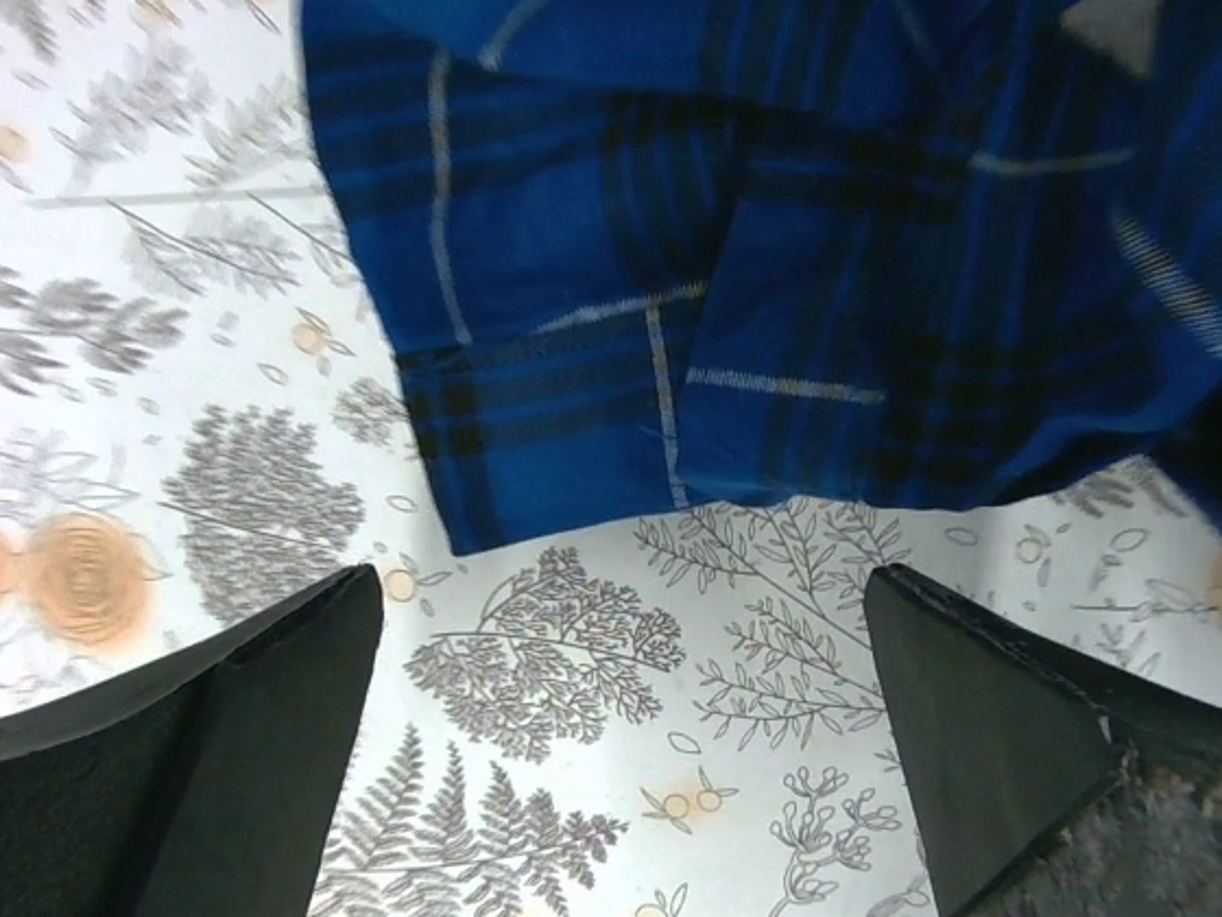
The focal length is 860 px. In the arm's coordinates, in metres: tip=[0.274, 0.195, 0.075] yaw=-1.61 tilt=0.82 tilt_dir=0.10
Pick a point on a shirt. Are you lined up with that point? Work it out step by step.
Shirt: pixel (743, 225)
Going straight down, the gripper lands at: (669, 534)
Error right in the image: about 0.019 m
Error up in the image: about 0.073 m
Image right, in the arm's axes = (cos(yaw), sin(yaw)) = (cos(-1.61), sin(-1.61)) = (-0.039, -0.999)
Image up, in the arm's axes = (-sin(yaw), cos(yaw)) = (0.999, -0.039)
Move = error right * image right + error up * image up = 0.019 * (-0.039, -0.999) + 0.073 * (0.999, -0.039) = (0.072, -0.022) m
Target = tip + move = (0.274, 0.195) + (0.072, -0.022) = (0.346, 0.173) m
Distance to move = sqrt(0.072^2 + (-0.022)^2) = 0.075 m
Lined up (within 0.02 m)? 0.075 >= 0.02, so no
